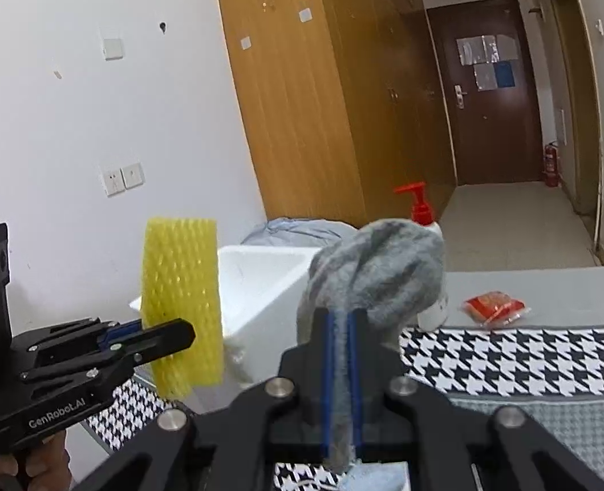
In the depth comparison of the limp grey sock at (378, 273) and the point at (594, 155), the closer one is the limp grey sock at (378, 273).
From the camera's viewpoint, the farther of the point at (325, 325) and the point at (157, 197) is the point at (157, 197).
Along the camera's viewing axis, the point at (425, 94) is 2.67 meters out.
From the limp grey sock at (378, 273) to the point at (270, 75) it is 1.66 meters.
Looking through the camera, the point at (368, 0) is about 1.68 meters away.
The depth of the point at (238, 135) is 1.72 meters.
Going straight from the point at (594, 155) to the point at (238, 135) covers 2.49 meters.
